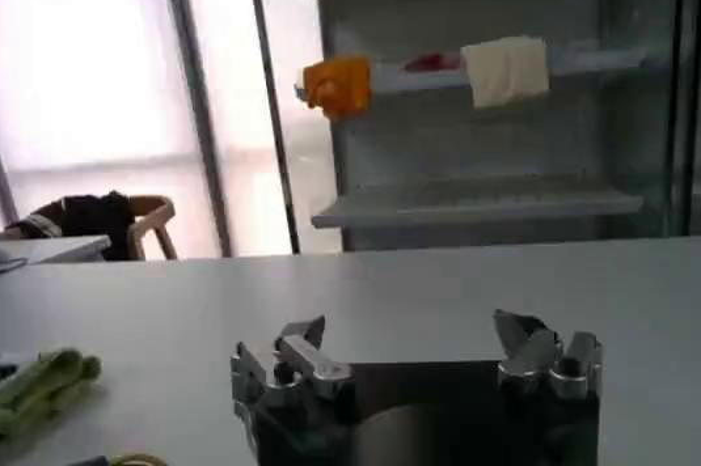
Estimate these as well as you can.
> The cloth seen at (509, 60) width in cm? Reply in plain English.
From the image, the width of the cloth seen at (509, 60) is estimated at 18.9cm.
> The fabric seen at (51, 377) — depth in cm? Reply in plain English.
From the viewpoint of this photo, the fabric seen at (51, 377) is 35.1cm away.
> From where this photo was taken, how far away is the cloth seen at (509, 60) in cm? Reply in plain English.
The scene depth at the cloth seen at (509, 60) is 107.0cm.
